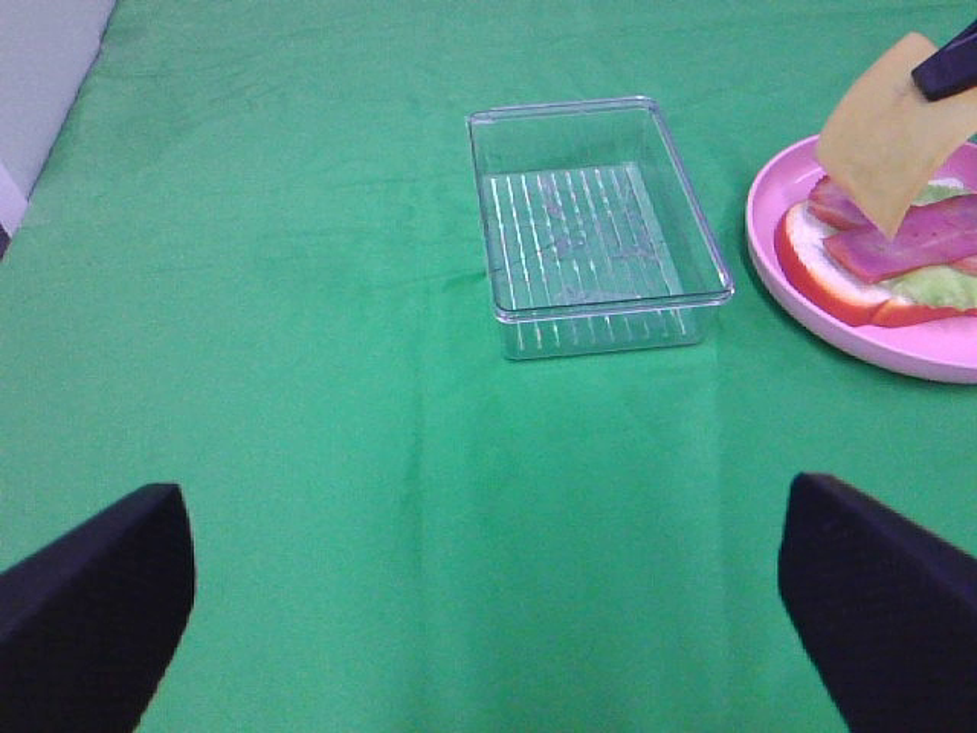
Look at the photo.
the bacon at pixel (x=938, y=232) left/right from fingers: right: 28.0 cm
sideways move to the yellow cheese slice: right: 21.0 cm
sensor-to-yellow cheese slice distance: 38.9 cm
